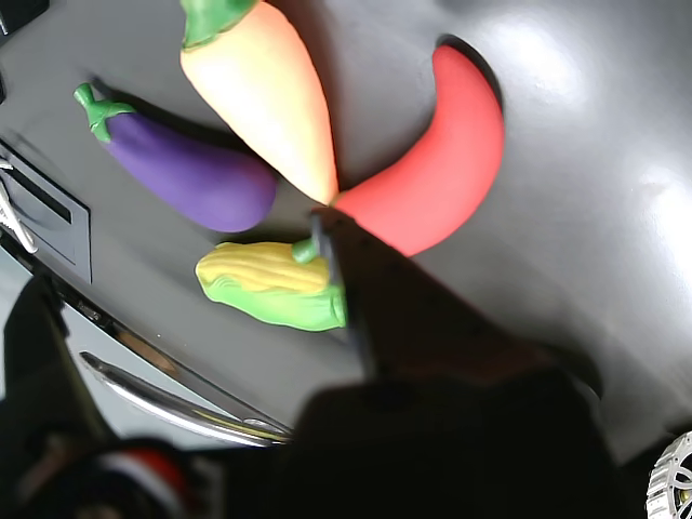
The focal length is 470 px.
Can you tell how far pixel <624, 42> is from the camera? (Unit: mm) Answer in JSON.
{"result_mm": 126}
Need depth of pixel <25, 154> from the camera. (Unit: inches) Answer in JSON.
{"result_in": 13.0}
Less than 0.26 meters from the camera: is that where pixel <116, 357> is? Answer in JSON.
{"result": false}
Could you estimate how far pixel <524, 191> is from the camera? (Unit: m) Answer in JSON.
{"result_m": 0.196}
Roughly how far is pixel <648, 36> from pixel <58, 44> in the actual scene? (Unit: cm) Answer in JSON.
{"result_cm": 31.5}
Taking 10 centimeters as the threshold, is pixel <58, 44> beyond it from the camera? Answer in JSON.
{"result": true}
